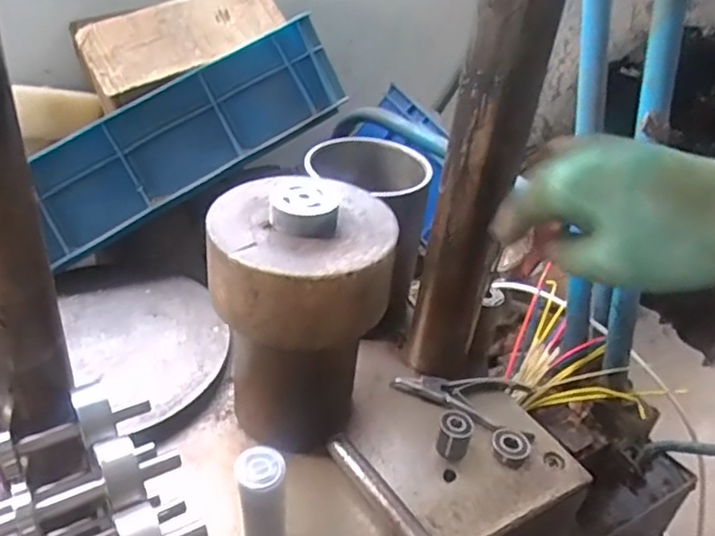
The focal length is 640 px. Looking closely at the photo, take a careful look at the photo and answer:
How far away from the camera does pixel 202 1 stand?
2.465 feet

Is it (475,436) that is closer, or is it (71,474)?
(71,474)

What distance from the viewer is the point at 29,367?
39.2 cm

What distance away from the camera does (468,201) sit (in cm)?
55.9

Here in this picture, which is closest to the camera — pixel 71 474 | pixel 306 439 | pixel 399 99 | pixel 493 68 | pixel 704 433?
pixel 71 474

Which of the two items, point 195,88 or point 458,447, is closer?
point 458,447

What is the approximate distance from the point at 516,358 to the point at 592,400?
99mm

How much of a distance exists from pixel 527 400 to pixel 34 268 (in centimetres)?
60.2

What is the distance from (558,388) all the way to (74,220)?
0.586 m

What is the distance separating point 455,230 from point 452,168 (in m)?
0.057

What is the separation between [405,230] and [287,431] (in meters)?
0.271

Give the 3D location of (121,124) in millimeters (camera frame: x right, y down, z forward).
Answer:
(-262, -160, 688)

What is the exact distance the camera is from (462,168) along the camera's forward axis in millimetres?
546

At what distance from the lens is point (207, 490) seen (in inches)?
21.26

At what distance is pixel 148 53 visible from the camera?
2.314 feet

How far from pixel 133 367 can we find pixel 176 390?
54mm

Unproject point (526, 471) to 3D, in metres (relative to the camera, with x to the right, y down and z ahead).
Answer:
(0.152, 0.184, 0.592)

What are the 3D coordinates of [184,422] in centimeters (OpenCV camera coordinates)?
(-16.5, 14.7, 59.7)

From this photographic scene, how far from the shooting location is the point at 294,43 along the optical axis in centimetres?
74.0

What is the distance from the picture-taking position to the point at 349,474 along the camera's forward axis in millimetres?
551

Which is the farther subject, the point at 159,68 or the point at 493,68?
the point at 159,68

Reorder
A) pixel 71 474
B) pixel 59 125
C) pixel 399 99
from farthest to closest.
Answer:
pixel 399 99
pixel 59 125
pixel 71 474

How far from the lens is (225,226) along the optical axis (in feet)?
1.551
